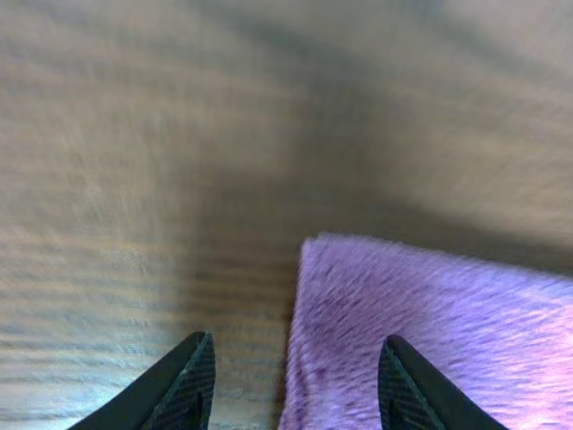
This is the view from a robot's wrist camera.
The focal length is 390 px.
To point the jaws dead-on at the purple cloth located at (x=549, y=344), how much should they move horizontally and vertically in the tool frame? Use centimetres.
right by 10.3 cm, down by 4.2 cm

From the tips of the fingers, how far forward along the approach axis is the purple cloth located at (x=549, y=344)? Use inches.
1.8 in

